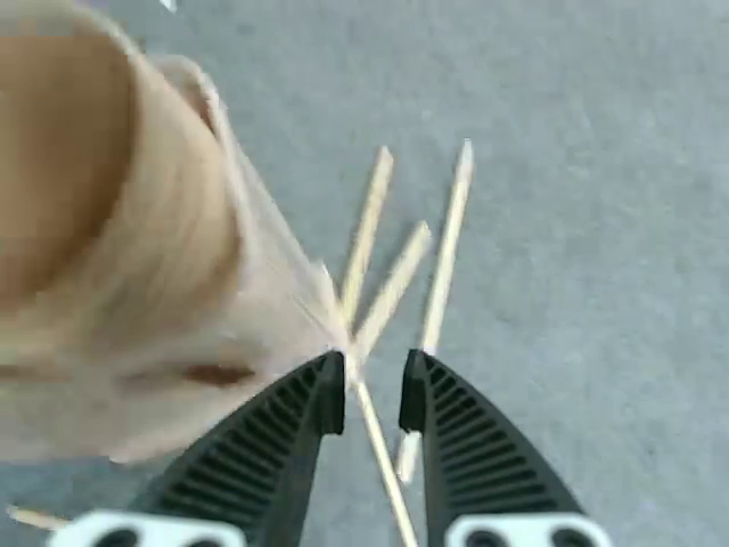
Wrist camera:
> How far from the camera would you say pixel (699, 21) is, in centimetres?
approx. 34.8 cm
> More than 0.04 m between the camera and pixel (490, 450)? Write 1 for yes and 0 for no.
1
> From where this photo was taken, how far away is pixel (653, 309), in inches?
approx. 11.4 in
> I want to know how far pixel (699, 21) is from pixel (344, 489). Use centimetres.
approx. 37.9 cm
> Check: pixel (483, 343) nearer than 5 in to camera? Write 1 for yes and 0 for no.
0
